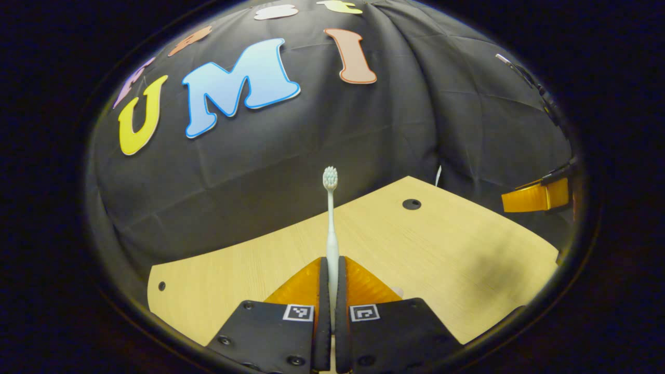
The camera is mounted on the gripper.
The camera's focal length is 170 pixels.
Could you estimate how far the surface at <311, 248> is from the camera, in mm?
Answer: about 373 millimetres
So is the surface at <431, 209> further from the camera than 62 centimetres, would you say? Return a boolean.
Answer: false
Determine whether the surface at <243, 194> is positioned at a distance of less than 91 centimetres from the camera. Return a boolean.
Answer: true
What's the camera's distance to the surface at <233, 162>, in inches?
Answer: about 17.1 inches
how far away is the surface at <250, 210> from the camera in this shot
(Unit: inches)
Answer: about 19.4 inches
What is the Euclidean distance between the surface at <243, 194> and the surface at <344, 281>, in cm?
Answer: about 47.7 centimetres
